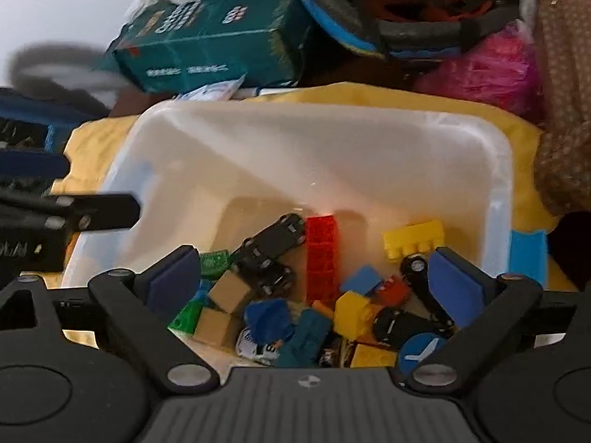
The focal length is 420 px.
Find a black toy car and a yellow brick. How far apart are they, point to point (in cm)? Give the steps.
Black toy car: at (269, 255), depth ≈ 35.4 cm
Yellow brick: at (413, 238), depth ≈ 32.3 cm
Difference across the image ≈ 11.9 cm
Depth difference = 35.4 - 32.3 = 3.1 cm
Straight-line distance = √(difference across the image² + depth difference²) = √(11.9² + 3.1²) = 12.3 cm
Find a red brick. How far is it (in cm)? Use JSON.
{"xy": [320, 255], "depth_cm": 34.4}
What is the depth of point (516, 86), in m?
0.329
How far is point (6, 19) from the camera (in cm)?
79.8
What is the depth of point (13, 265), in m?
0.120
